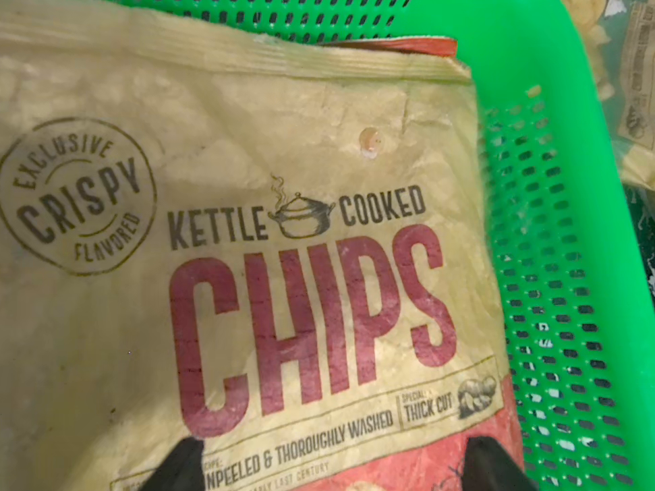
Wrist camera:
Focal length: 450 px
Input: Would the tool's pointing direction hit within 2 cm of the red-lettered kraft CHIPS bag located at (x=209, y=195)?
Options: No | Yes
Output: No
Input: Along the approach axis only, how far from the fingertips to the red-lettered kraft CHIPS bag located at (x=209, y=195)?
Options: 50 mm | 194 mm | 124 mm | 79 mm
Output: 79 mm
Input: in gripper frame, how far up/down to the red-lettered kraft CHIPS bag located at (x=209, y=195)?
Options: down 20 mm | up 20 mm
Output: up 20 mm
